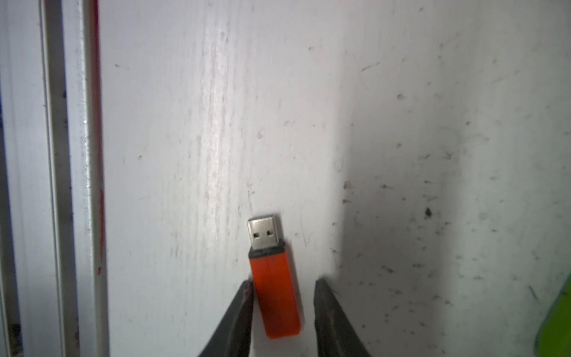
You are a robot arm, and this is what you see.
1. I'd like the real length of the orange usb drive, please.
0.052 m
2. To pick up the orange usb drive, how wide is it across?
0.017 m
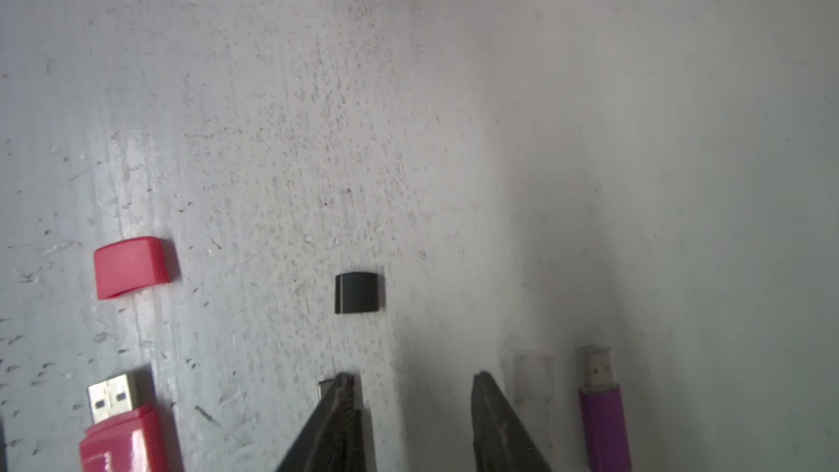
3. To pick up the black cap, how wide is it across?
0.016 m
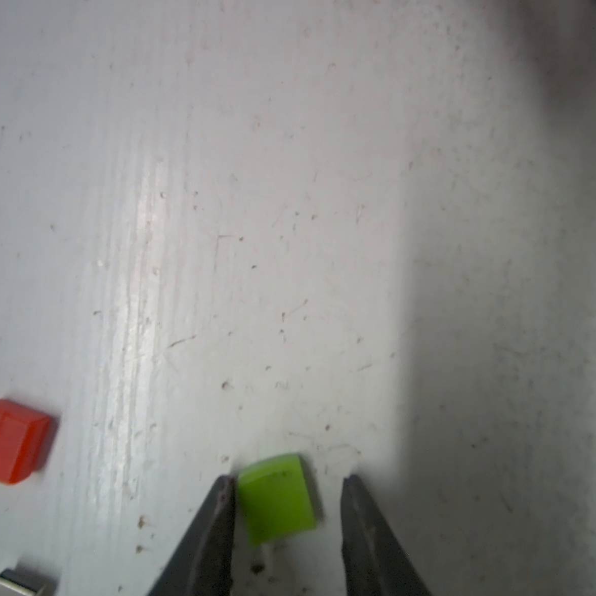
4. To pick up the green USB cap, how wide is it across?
0.019 m
